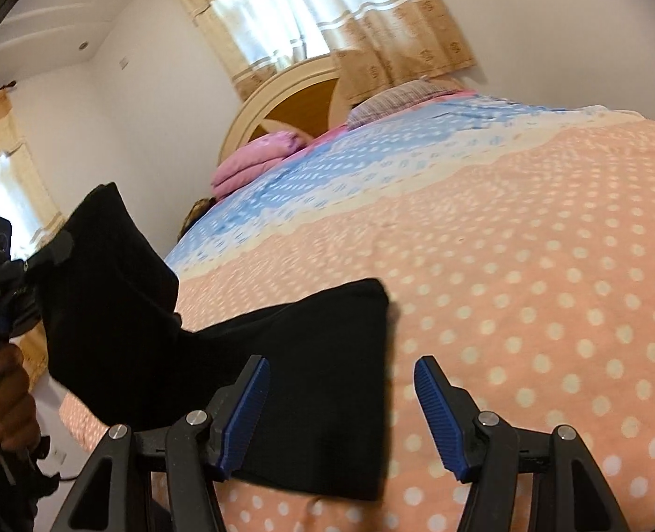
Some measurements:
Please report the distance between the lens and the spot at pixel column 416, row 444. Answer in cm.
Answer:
11.8 centimeters
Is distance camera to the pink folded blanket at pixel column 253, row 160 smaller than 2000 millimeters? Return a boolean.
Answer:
True
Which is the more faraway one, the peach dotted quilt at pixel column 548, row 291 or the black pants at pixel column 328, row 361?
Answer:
The black pants
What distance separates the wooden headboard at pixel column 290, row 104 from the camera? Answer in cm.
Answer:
170.1 centimeters
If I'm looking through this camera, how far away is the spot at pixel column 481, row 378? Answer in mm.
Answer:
121 millimeters
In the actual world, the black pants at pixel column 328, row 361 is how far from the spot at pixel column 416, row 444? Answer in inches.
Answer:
3.0 inches
